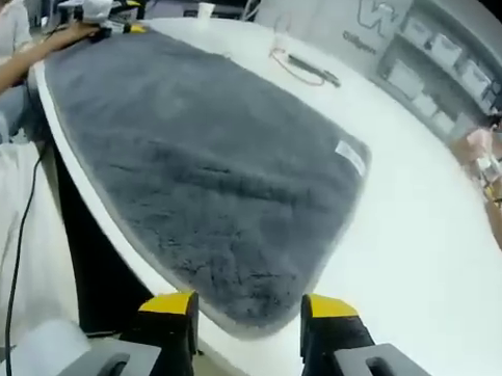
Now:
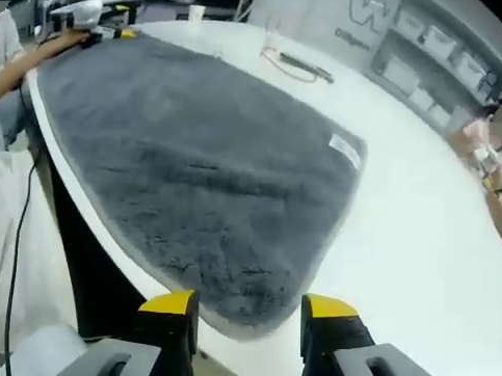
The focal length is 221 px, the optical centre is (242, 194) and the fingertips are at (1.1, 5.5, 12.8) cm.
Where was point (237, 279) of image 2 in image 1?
[246, 282]
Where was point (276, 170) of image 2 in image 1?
[286, 175]
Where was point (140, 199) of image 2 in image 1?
[153, 201]
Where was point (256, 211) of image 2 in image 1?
[266, 215]
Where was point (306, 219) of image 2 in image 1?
[311, 225]
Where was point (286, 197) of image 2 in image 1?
[294, 203]
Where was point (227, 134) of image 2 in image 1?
[238, 137]
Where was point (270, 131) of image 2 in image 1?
[281, 134]
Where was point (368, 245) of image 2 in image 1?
[369, 251]
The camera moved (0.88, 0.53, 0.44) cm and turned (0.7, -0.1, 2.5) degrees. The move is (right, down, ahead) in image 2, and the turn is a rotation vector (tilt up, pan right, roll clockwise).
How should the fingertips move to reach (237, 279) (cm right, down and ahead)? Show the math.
In image 1: (246, 282)
Lens distortion: too large to triangulate
Depth ≈ 13.3 cm
Right of the camera ≈ -0.3 cm
Down from the camera ≈ 5.4 cm
From the fingertips = (right, down, depth) - fingertips = (-0.3, 5.4, 13.3) - (1.1, 5.5, 12.8) = (-1.4, -0.1, 0.5) cm
If I closed now, would that point be between the fingertips? maybe
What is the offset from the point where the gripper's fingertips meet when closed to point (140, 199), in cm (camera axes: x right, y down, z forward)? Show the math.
In image 1: (153, 201)
Lens distortion: too large to triangulate
Depth ≈ 15.0 cm
Right of the camera ≈ -7.5 cm
Down from the camera ≈ 0.4 cm
From the fingertips = (right, down, depth) - fingertips = (-7.5, 0.4, 15.0) - (1.1, 5.5, 12.8) = (-8.6, -5.1, 2.2) cm
If I closed now, would that point be between the fingertips? no
